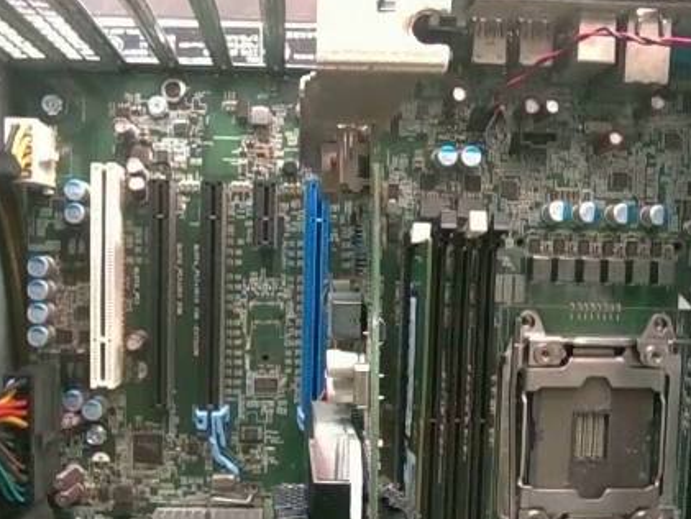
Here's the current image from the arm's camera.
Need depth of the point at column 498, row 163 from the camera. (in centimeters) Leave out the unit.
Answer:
26.8
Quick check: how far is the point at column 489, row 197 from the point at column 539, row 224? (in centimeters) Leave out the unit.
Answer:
2.3
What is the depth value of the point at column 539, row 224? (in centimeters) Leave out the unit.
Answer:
26.9
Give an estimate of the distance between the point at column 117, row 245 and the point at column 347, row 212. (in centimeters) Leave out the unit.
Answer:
9.1
